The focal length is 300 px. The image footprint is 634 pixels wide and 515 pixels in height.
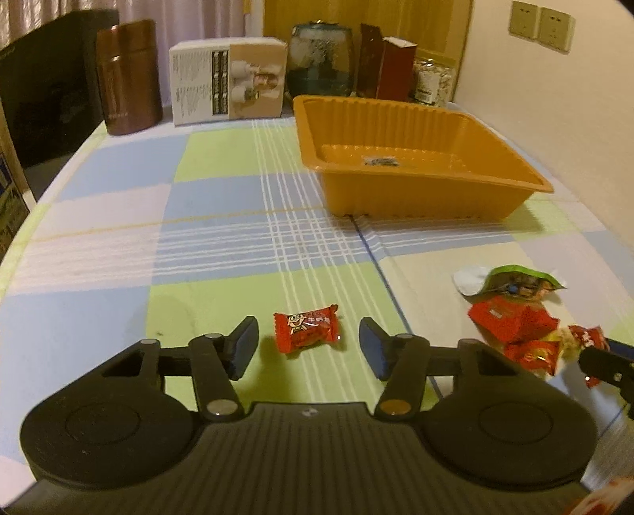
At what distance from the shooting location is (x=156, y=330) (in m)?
0.173

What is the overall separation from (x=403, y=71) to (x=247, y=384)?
0.550m

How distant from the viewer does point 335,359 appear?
17.1cm

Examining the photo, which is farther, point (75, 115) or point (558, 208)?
point (75, 115)

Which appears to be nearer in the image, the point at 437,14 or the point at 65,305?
the point at 65,305

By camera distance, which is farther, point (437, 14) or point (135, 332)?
point (437, 14)

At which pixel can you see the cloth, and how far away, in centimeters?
[197, 237], 23.9 centimeters

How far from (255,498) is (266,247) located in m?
0.209

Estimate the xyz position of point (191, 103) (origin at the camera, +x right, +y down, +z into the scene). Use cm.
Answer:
(-18.3, -22.9, 39.8)

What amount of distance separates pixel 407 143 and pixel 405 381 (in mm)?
384

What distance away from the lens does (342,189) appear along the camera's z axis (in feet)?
0.783

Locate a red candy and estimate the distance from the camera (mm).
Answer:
(306, 327), 169 mm

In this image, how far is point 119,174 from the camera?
1.015 feet

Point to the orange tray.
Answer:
(416, 166)

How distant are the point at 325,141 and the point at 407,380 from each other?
0.354 metres

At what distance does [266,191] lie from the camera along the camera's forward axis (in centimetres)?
29.5

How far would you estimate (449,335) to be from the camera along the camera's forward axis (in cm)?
18.5

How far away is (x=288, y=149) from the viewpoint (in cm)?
36.8

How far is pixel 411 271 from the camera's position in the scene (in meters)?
0.228

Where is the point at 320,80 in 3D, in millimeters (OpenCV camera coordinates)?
(19, -289, 447)
